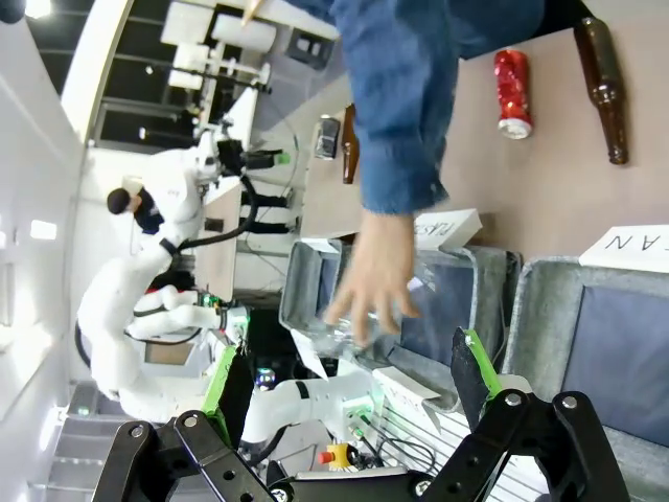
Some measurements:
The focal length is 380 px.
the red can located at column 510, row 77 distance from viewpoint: 46.2 centimeters
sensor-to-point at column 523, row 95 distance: 46.0 centimeters
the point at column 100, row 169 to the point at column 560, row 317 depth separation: 399.4 centimeters
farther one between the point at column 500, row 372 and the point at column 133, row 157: The point at column 133, row 157
